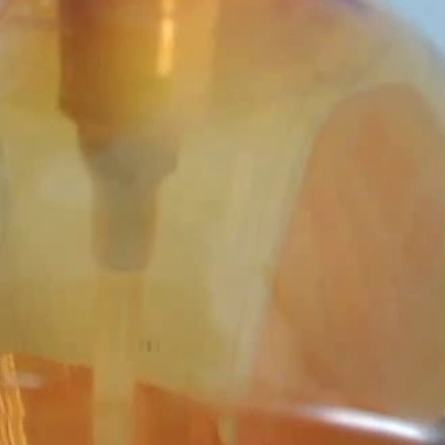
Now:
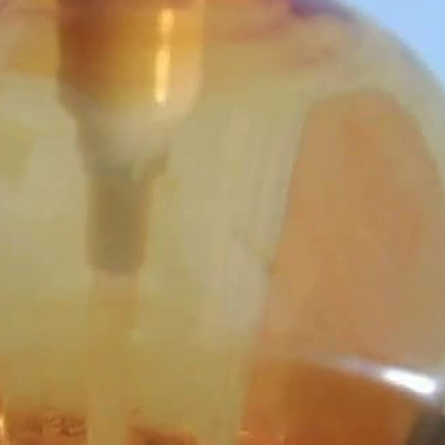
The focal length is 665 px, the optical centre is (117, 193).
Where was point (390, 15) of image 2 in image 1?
out of view
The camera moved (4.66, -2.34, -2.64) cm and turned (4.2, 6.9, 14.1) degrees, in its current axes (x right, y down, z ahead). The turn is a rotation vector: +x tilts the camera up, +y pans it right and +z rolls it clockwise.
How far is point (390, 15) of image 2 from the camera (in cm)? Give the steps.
In image 1: out of view, so can't triangulate
Estimated depth ≈ 45.7 cm
